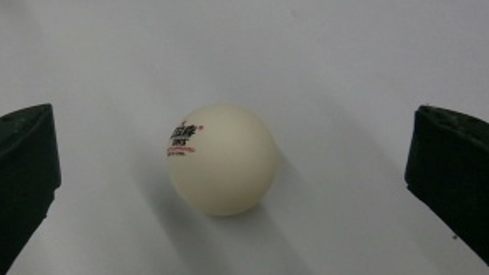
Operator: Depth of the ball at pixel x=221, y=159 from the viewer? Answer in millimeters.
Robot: 113 millimeters.
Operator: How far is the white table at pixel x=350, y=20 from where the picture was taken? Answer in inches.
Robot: 7.6 inches.
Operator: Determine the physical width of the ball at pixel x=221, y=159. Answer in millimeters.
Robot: 37 millimeters.
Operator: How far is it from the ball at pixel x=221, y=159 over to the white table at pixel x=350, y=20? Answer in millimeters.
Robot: 125 millimeters.
